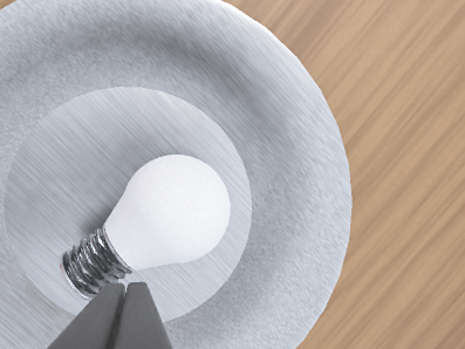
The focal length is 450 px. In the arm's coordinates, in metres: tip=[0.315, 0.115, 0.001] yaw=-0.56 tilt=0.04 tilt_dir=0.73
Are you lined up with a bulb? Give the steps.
Bulb: at (151, 225)
Spot straight below the gripper: (137, 244)
Offset right in the image ≈ 0.006 m
Offset up in the image ≈ 0.009 m
Image right, in the arm's axes = (cos(yaw), sin(yaw)) = (cos(-0.56), sin(-0.56)) = (0.847, -0.531)
Image up, in the arm's axes = (-sin(yaw), cos(yaw)) = (0.531, 0.847)
Move = offset right × image right + offset up × image up = 0.006 × (0.847, -0.531) + 0.009 × (0.531, 0.847) = (0.010, 0.004) m
Target = tip + move = (0.315, 0.115) + (0.010, 0.004) = (0.325, 0.119) m
Distance to move = √(0.010² + 0.004²) = 0.011 m
Lined up (within 0.02 m)? 0.011 < 0.02, so yes
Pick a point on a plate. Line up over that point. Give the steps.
Plate: at (70, 149)
Spot straight below the gripper: (137, 244)
Offset right in the image ≈ -0.033 m
Offset up in the image ≈ 0.036 m
Image right, in the arm's axes = (cos(yaw), sin(yaw)) = (cos(-0.56), sin(-0.56)) = (0.847, -0.531)
Image up, in the arm's axes = (-sin(yaw), cos(yaw)) = (0.531, 0.847)
Move = offset right × image right + offset up × image up = -0.033 × (0.847, -0.531) + 0.036 × (0.531, 0.847) = (-0.009, 0.048) m
Target = tip + move = (0.315, 0.115) + (-0.009, 0.048) = (0.306, 0.163) m
Distance to move = √((-0.009)² + 0.048²) = 0.049 m
Lined up already (within 0.02 m)? 0.049 ≥ 0.02, so no
